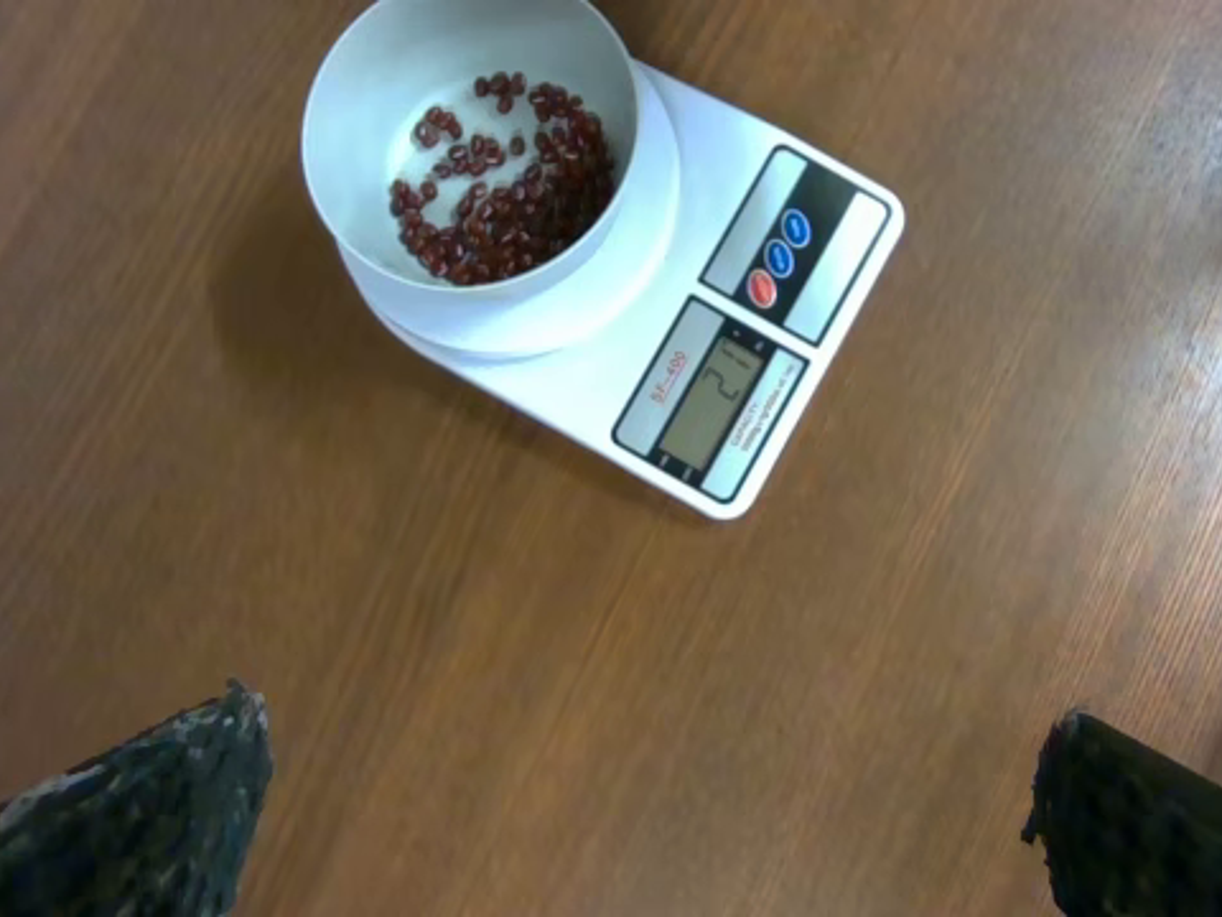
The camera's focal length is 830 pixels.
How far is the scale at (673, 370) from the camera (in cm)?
34.7
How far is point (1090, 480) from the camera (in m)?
0.335
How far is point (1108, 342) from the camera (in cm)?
34.2
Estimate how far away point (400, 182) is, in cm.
32.9
